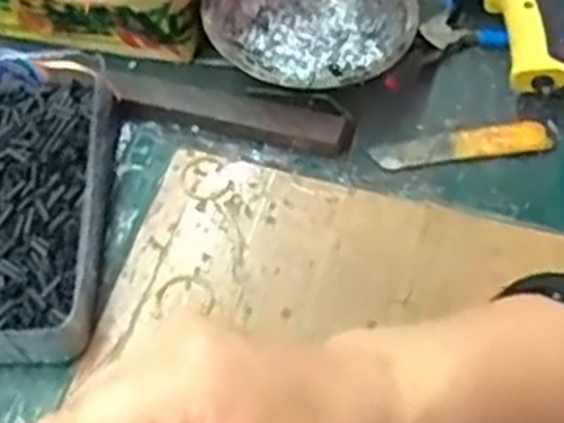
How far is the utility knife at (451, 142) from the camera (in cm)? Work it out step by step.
Edges: (370, 156), (554, 134)
Physical size parallel to the image plane ≈ 10.8 cm
Size in pixels = √((554 - 370)² + (156 - 134)²) = 185 px
Focal length ≈ 900 px
Distance from the camera = focal length × physical size / size in pixels = 900 × 10.8 / 185 = 52.5 cm
